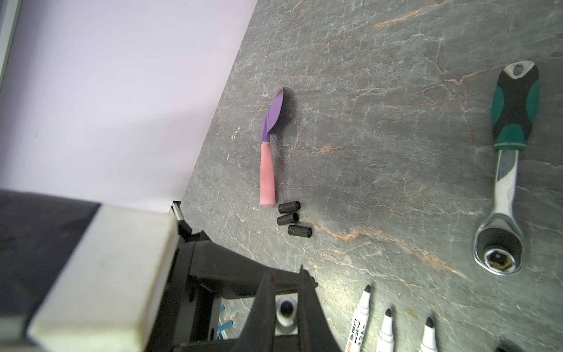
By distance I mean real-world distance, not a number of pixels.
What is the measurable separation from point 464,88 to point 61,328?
11.06 inches

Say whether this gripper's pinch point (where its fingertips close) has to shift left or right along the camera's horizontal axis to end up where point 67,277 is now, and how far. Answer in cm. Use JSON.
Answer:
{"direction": "left", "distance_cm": 4.9}

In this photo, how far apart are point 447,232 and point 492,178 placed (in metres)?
0.05

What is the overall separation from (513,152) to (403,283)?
0.14 meters

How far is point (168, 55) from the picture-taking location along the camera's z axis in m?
0.48

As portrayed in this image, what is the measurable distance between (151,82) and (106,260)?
56.3 cm

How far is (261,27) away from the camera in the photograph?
0.48 metres

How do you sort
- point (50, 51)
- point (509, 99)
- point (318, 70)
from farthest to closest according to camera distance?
1. point (50, 51)
2. point (318, 70)
3. point (509, 99)

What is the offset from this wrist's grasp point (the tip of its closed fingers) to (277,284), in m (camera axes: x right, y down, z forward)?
(-0.003, 0.002, 0.003)

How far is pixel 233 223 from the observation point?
0.40 meters

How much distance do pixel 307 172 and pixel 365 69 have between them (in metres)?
0.15

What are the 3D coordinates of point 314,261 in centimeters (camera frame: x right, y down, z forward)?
(4.1, 11.0, 25.8)

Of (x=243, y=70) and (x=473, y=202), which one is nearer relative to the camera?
(x=473, y=202)

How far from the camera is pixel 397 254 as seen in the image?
0.646 feet

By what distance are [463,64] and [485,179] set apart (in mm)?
106

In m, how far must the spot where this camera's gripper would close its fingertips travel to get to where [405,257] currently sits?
0.16

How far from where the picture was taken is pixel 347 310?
21.9cm

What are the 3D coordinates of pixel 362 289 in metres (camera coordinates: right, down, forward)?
(0.086, 0.119, 0.212)

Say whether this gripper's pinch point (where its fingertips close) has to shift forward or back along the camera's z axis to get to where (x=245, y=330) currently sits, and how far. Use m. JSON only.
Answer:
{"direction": "back", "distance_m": 0.032}

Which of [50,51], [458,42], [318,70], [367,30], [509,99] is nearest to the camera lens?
[509,99]

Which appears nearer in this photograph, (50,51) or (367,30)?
(367,30)

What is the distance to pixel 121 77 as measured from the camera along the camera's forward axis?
451 millimetres

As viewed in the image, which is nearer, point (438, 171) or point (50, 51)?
point (438, 171)

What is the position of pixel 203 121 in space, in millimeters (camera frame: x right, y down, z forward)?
(-234, -138, 584)

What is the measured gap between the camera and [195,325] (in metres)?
0.11

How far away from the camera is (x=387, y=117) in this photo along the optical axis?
0.23m

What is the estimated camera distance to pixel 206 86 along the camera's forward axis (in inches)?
21.73
